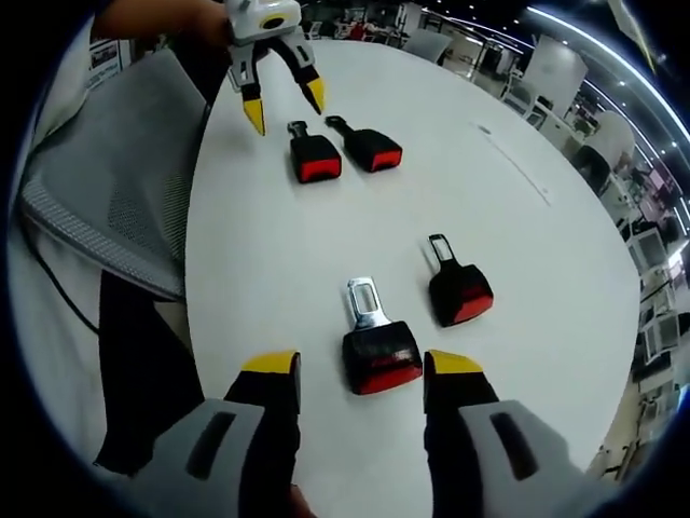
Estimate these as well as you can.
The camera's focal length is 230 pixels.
> How far is point <362, 203> from me, looking through this camera?
Looks like 10.0 in.
> what is distance of point <184, 230> to the camera
Approximately 8.6 in.
> I want the one farther from the camera, point <288, 277> or point <453, 368>.
It's point <288, 277>.
> Determine the distance from point <184, 230> to point <314, 325>.
Just about 7.6 in.
> What's the distance to point <509, 157> from the camera position?
Close to 17.0 in.
> Depth reading at point <314, 325>?
7.0 in, roughly.
> What is the depth value of point <331, 183>?
Roughly 10.4 in from the viewpoint.
